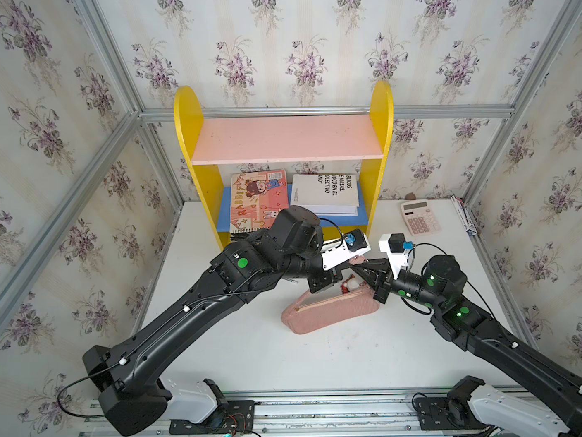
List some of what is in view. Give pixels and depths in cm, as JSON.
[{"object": "blue white slim box", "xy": [463, 211], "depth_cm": 120.0}]
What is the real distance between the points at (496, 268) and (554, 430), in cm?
69.4
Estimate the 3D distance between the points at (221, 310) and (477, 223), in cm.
113.0
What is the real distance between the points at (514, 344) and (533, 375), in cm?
5.0
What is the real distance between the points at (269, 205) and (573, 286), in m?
0.894
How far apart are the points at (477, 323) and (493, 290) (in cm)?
52.2
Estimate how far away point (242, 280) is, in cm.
42.1
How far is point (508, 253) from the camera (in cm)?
105.1
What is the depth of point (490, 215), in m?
1.142
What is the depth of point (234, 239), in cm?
107.2
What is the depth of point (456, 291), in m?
0.552
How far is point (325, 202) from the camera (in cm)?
97.2
